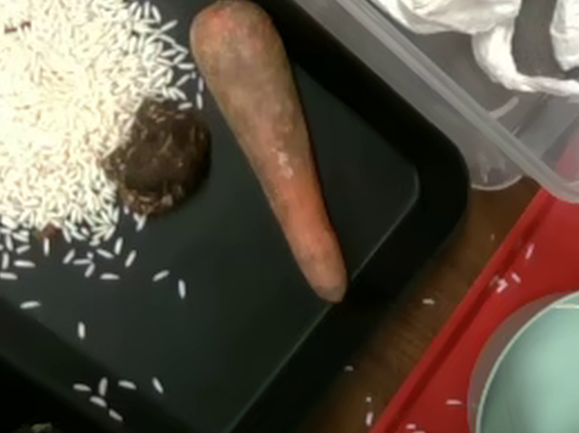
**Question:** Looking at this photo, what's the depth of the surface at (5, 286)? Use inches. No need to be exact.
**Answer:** 12 inches.

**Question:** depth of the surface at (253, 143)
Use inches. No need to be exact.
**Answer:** 11 inches.

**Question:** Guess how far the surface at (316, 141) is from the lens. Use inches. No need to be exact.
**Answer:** 12 inches.

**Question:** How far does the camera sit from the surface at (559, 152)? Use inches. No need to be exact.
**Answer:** 11 inches.

